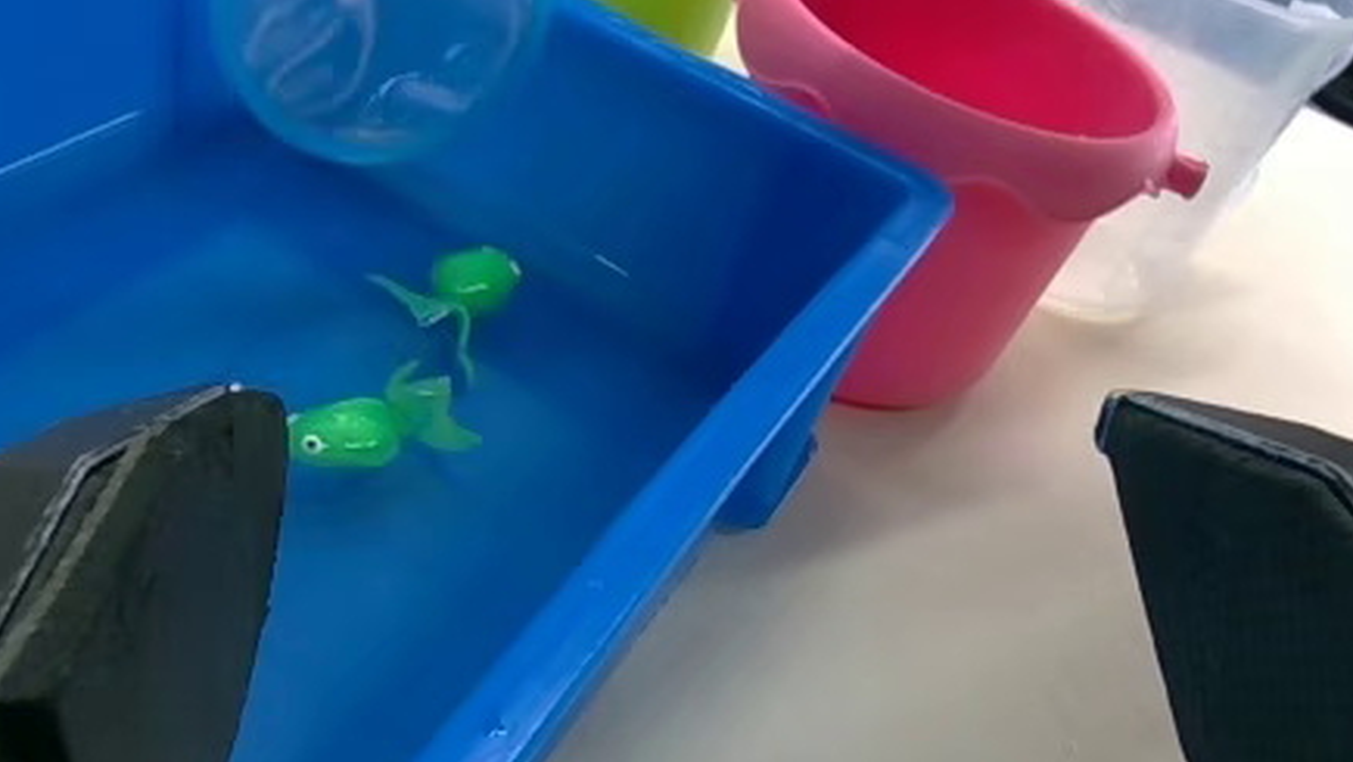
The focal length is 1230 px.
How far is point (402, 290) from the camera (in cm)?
29.1
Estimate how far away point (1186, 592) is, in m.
0.087
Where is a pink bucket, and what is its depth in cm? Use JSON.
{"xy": [1049, 147], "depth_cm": 27.3}
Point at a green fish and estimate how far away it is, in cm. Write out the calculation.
Pixel: (477, 281)
Edges: (421, 328), (499, 252)
Apparent size = sqrt((499 - 421)^2 + (328 - 252)^2) = 109 px
Actual size ≈ 2.7 cm
Distance from the camera = focal length * actual size / apparent size = 1230 * 2.7 / 109 = 30.5 cm
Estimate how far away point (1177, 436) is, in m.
0.089
